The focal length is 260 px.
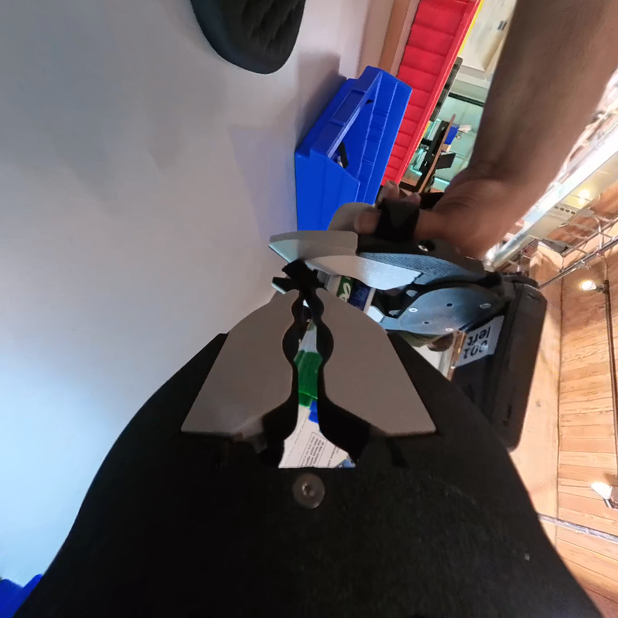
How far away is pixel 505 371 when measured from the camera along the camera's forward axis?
0.142m

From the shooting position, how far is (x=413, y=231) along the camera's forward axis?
147 millimetres

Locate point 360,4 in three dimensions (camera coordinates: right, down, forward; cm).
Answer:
(6.8, -40.6, 34.5)

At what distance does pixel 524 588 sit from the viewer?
3.9 centimetres

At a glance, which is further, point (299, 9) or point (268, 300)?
point (268, 300)

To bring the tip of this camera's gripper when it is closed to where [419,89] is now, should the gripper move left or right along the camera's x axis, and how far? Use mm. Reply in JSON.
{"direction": "right", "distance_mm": 257}

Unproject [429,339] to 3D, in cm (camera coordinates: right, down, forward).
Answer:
(12.0, 3.0, 25.9)

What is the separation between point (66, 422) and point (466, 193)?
33.1cm

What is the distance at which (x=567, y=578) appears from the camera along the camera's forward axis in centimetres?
4.3

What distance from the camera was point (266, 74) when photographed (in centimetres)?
23.7

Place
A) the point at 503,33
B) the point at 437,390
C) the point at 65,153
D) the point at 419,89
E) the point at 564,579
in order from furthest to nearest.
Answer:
the point at 503,33 > the point at 419,89 > the point at 65,153 > the point at 437,390 > the point at 564,579

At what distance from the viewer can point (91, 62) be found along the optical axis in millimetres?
123

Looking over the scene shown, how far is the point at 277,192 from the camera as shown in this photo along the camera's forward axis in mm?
362

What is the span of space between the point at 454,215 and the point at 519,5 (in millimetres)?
139

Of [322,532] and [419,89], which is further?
[419,89]

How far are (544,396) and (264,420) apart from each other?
4.061 meters

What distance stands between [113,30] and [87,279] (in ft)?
0.431

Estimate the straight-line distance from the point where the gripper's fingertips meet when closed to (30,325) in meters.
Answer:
0.159

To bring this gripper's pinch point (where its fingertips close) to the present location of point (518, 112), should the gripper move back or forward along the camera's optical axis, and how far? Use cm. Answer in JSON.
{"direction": "forward", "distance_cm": 2.2}

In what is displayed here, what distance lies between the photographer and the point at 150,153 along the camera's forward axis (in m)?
0.168

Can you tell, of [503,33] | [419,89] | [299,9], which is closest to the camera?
[299,9]

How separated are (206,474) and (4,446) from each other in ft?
0.687

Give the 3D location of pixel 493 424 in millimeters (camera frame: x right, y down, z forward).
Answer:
(92, 58, 129)

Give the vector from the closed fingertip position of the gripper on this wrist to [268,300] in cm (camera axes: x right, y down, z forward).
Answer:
(-8.3, -0.9, 39.4)

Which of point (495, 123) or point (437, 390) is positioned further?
point (495, 123)

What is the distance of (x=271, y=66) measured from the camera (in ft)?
0.707

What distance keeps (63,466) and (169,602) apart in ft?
0.883
